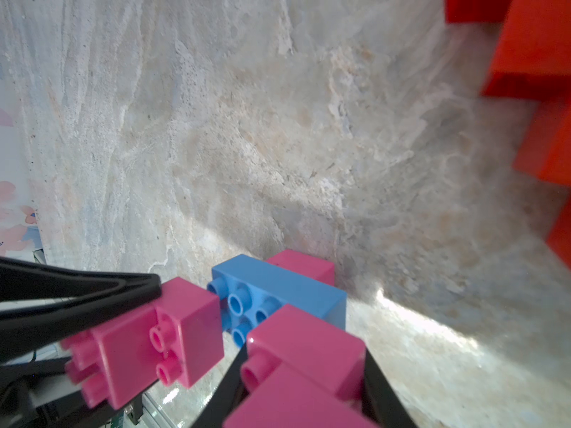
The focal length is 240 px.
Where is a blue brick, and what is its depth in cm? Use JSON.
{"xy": [251, 284], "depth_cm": 10.2}
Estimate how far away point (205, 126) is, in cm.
15.0
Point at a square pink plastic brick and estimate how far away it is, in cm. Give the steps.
Pixel: (294, 339)
Edges: (247, 346), (364, 357)
Span in pixels = sqrt((364 - 247)**2 + (357 - 346)**2) = 118 px
True span ~ 3.5 cm
Distance = focal length * true span / span in pixels = 240 * 3.5 / 118 = 7.1 cm
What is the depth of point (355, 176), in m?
0.107
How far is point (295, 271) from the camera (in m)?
0.117
